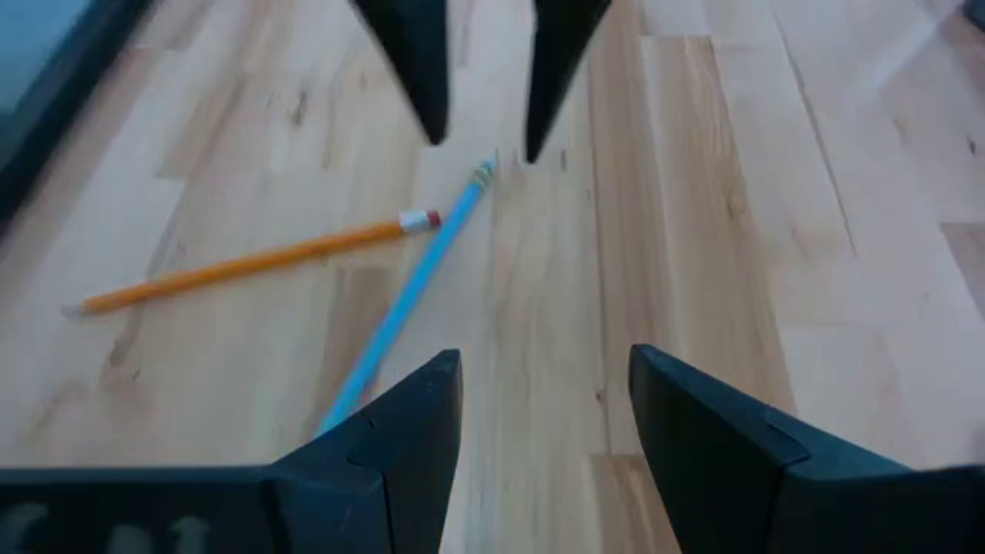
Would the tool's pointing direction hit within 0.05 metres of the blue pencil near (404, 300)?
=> no
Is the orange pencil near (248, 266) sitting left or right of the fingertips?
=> left
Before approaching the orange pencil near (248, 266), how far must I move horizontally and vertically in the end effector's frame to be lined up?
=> left: 0.135 metres, down: 0.022 metres
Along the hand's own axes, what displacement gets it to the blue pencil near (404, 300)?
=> left: 0.055 metres, down: 0.033 metres, forward: 0.121 metres
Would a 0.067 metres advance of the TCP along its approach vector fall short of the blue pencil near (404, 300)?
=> yes
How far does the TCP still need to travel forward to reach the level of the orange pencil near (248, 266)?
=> 0.139 metres
